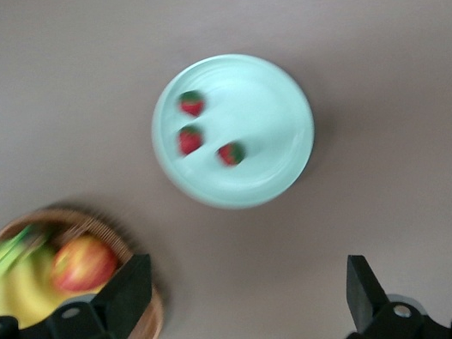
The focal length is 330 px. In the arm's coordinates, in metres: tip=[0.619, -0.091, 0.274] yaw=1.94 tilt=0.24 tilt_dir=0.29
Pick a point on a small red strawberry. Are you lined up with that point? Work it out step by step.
Small red strawberry: at (191, 100)
Spot straight below the gripper: (266, 115)
Gap right in the picture ≈ -0.092 m
Gap up in the picture ≈ 0.023 m
Picture right, in the arm's axes = (cos(yaw), sin(yaw)) = (cos(1.94), sin(1.94)) = (-0.361, 0.933)
Picture up, in the arm's axes = (-sin(yaw), cos(yaw)) = (-0.933, -0.361)
Move = gap right × picture right + gap up × picture up = -0.092 × (-0.361, 0.933) + 0.023 × (-0.933, -0.361) = (0.012, -0.094) m
Goal = tip + move = (0.619, -0.091) + (0.012, -0.094) = (0.631, -0.185) m
Length of the move = √(0.012² + (-0.094)²) = 0.095 m
Lined up (within 0.02 m)? 0.095 ≥ 0.02, so no
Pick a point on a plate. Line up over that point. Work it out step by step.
Plate: at (257, 107)
Spot straight below the gripper: (266, 115)
Gap right in the picture ≈ -0.011 m
Gap up in the picture ≈ 0.010 m
Picture right, in the arm's axes = (cos(yaw), sin(yaw)) = (cos(1.94), sin(1.94)) = (-0.361, 0.933)
Picture up, in the arm's axes = (-sin(yaw), cos(yaw)) = (-0.933, -0.361)
Move = gap right × picture right + gap up × picture up = -0.011 × (-0.361, 0.933) + 0.010 × (-0.933, -0.361) = (-0.005, -0.014) m
Goal = tip + move = (0.619, -0.091) + (-0.005, -0.014) = (0.614, -0.105) m
Length of the move = √((-0.005)² + (-0.014)²) = 0.015 m
Lined up to begin with (within 0.02 m)? 0.015 < 0.02, so yes
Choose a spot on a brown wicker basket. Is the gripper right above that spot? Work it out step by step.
Brown wicker basket: at (73, 222)
Spot straight below the gripper: (266, 115)
Gap right in the picture ≈ -0.272 m
Gap up in the picture ≈ -0.144 m
Picture right, in the arm's axes = (cos(yaw), sin(yaw)) = (cos(1.94), sin(1.94)) = (-0.361, 0.933)
Picture up, in the arm's axes = (-sin(yaw), cos(yaw)) = (-0.933, -0.361)
Move = gap right × picture right + gap up × picture up = -0.272 × (-0.361, 0.933) + (-0.144) × (-0.933, -0.361) = (0.233, -0.202) m
Goal = tip + move = (0.619, -0.091) + (0.233, -0.202) = (0.852, -0.293) m
Length of the move = √(0.233² + (-0.202)²) = 0.308 m
Lined up (within 0.02 m)? 0.308 ≥ 0.02, so no
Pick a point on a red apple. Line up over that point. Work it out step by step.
Red apple: at (84, 263)
Spot straight below the gripper: (266, 115)
Gap right in the picture ≈ -0.242 m
Gap up in the picture ≈ -0.181 m
Picture right, in the arm's axes = (cos(yaw), sin(yaw)) = (cos(1.94), sin(1.94)) = (-0.361, 0.933)
Picture up, in the arm's axes = (-sin(yaw), cos(yaw)) = (-0.933, -0.361)
Move = gap right × picture right + gap up × picture up = -0.242 × (-0.361, 0.933) + (-0.181) × (-0.933, -0.361) = (0.256, -0.160) m
Goal = tip + move = (0.619, -0.091) + (0.256, -0.160) = (0.875, -0.251) m
Length of the move = √(0.256² + (-0.160)²) = 0.302 m
Lined up to begin with (within 0.02 m)? 0.302 ≥ 0.02, so no
